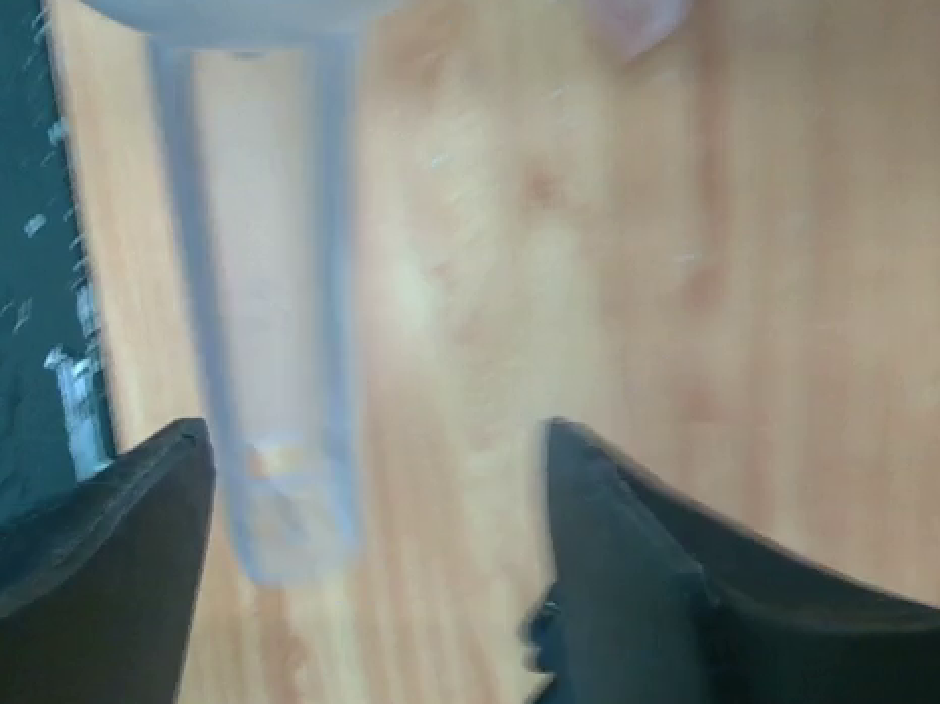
* **lateral correction for the handle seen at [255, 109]:** Left 2 inches.
* **the handle ahead of fingertips along the gripper's pointing direction:** 9 inches.
